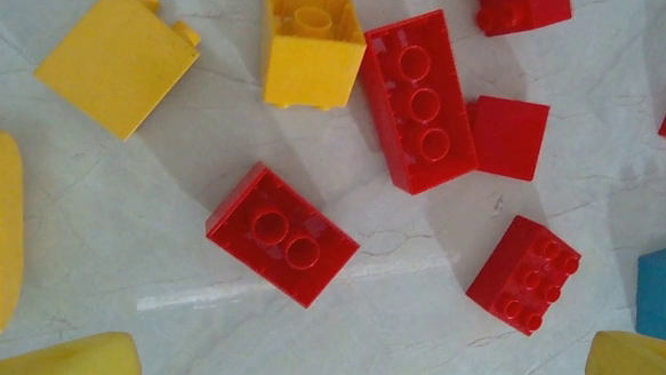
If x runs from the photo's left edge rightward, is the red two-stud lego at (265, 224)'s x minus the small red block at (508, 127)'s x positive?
no
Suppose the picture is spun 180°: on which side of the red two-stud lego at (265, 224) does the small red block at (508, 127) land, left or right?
left
